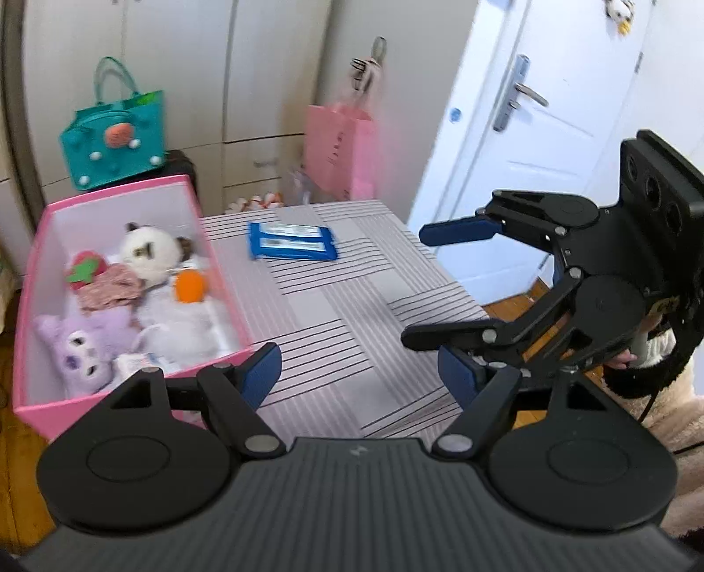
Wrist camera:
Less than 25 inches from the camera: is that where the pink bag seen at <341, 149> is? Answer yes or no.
No
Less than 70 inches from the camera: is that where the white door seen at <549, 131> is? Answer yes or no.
Yes
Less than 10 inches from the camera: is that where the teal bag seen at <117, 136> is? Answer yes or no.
No
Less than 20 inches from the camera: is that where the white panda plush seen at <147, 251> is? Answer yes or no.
Yes
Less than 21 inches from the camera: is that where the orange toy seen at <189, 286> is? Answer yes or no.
Yes
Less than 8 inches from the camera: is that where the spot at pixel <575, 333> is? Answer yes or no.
Yes
